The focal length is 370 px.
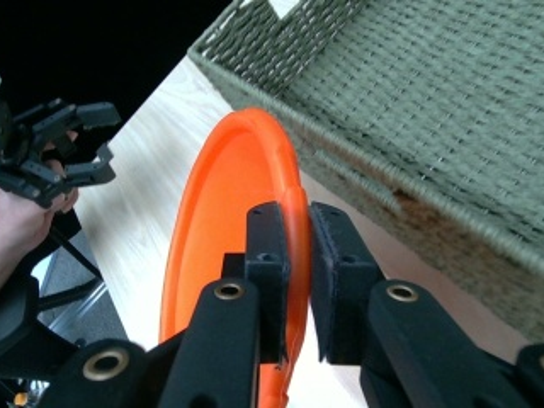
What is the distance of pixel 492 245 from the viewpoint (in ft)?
0.488

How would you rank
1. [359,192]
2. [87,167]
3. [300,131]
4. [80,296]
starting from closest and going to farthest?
1. [300,131]
2. [359,192]
3. [87,167]
4. [80,296]

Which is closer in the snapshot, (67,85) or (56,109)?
(56,109)

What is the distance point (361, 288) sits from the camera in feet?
0.237

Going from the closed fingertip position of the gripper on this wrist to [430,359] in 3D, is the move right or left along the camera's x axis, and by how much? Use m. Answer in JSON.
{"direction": "right", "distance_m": 0.018}

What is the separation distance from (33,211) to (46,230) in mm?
56

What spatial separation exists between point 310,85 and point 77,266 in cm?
156.9

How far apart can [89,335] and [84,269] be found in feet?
1.024

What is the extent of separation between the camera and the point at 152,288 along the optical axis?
38.8cm

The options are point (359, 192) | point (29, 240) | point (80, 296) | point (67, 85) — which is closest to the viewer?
point (359, 192)

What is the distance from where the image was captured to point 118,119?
398 mm

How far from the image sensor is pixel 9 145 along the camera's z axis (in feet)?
1.125

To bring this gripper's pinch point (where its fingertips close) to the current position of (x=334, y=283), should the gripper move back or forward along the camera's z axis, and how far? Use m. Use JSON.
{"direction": "back", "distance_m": 0.040}

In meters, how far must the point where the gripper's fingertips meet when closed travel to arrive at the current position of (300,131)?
0.142

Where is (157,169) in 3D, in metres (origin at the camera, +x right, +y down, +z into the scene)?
(-0.148, -0.045, 0.471)

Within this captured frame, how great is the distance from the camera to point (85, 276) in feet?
5.082

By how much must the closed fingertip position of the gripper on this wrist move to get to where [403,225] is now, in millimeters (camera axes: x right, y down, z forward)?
(79, 7, 124)

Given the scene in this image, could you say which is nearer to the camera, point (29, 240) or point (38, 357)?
point (29, 240)

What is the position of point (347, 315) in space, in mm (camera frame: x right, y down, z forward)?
(15, 22, 73)

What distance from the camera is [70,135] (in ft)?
1.324

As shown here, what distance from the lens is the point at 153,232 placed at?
1.394 feet

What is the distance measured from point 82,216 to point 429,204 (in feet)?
1.588

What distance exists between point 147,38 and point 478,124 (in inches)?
41.50

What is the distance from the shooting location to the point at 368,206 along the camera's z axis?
27.7cm

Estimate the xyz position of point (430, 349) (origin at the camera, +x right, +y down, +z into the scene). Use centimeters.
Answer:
(2.3, 2.1, 5.3)

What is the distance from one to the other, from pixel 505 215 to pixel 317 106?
7.69 inches

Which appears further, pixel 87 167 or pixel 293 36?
pixel 293 36
